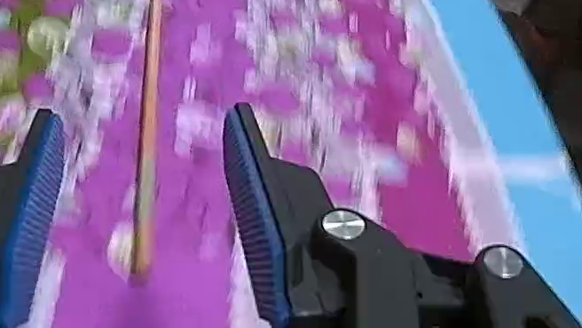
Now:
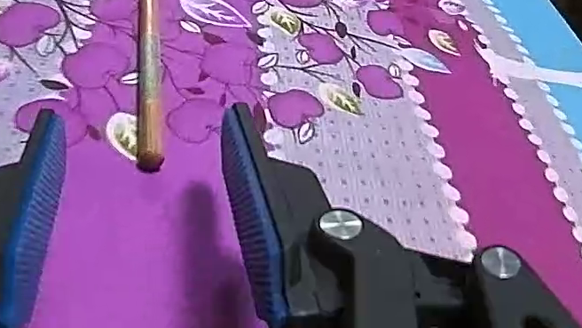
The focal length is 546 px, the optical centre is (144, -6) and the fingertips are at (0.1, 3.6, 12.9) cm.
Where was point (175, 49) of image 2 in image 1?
[168, 168]
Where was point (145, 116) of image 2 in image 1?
[139, 234]
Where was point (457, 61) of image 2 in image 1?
[418, 170]
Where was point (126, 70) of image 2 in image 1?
[126, 192]
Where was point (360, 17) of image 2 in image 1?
[335, 121]
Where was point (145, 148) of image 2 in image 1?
[137, 264]
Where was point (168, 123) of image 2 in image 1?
[158, 242]
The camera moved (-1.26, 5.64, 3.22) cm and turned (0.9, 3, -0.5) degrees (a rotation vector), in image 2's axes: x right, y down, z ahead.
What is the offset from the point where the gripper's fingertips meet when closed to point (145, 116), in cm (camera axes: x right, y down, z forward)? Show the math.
Match in image 1: (139, 234)
Lens distortion: too large to triangulate
Depth: about 14.8 cm
Right of the camera = (x - centre x) * depth / focal length = (145 - 144) * 14.8 / 546 = 0.0 cm
Down from the camera = (y - centre y) * depth / focal length = (116 - (-6)) * 14.8 / 546 = 3.3 cm
From the fingertips = (right, down, depth) - fingertips = (0.0, 3.3, 14.8) - (0.1, 3.6, 12.9) = (-0.1, -0.3, 1.9) cm
Between the fingers? no
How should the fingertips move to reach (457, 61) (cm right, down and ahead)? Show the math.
Match in image 1: (418, 170)
Lens distortion: too large to triangulate
Depth: about 19.6 cm
Right of the camera: about 12.8 cm
Down from the camera: about 2.8 cm
From the fingertips = (right, down, depth) - fingertips = (12.8, 2.8, 19.6) - (0.1, 3.6, 12.9) = (12.7, -0.8, 6.7) cm
Between the fingers? no
